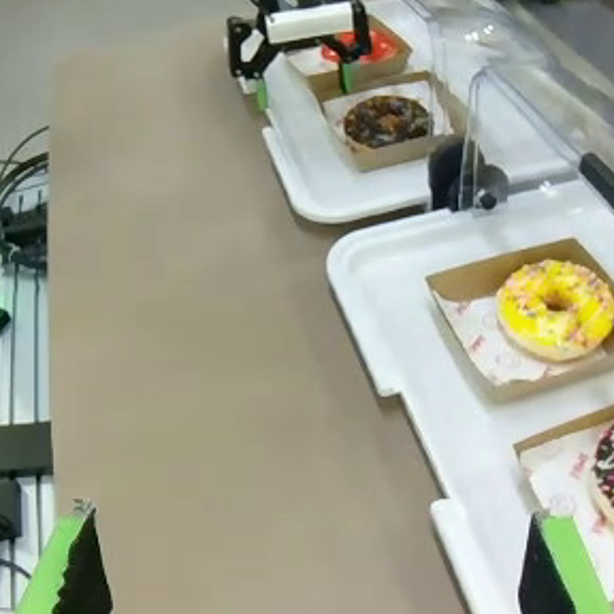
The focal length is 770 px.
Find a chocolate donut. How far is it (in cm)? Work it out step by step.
Location: (382, 122)
Edge pixels: (344, 122), (429, 122)
Apparent size = 429 - 344 = 85 px
Real size ≈ 9.2 cm
Distance = focal length · real size / apparent size = 770 · 9.2 / 85 = 83.3 cm
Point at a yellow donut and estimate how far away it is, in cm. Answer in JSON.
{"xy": [557, 310], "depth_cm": 59.4}
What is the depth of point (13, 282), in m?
0.97
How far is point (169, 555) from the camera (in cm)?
51.6
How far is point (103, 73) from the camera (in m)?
1.05
